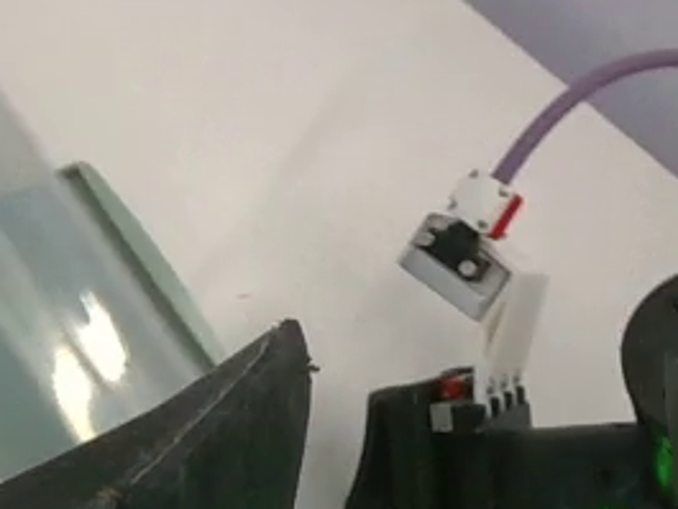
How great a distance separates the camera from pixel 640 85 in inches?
25.95

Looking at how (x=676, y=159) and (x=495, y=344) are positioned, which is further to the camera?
(x=676, y=159)

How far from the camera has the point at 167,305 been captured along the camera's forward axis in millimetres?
342

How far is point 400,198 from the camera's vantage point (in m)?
0.54

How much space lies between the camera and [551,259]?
0.56 m

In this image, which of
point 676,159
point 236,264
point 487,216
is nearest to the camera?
point 487,216

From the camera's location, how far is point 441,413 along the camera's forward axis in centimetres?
32.4

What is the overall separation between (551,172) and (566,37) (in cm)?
11.7

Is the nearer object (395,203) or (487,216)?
(487,216)

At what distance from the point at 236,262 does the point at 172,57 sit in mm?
116

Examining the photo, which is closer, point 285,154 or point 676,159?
point 285,154

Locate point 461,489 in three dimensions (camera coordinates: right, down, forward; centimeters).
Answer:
(4.0, 7.6, 32.2)

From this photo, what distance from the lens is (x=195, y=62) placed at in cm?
52.8

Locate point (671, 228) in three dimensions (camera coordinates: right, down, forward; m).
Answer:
(0.214, -0.016, 0.621)

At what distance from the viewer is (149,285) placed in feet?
1.13

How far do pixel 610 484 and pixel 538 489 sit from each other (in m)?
0.02

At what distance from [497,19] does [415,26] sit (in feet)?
0.27

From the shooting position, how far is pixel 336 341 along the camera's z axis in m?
0.48

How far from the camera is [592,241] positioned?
584mm

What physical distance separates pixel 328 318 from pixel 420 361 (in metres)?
0.05

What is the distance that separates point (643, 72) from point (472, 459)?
1.357ft

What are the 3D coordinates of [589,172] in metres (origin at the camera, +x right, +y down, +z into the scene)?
(0.157, -0.051, 0.612)

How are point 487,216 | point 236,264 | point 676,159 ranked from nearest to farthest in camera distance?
point 487,216 < point 236,264 < point 676,159
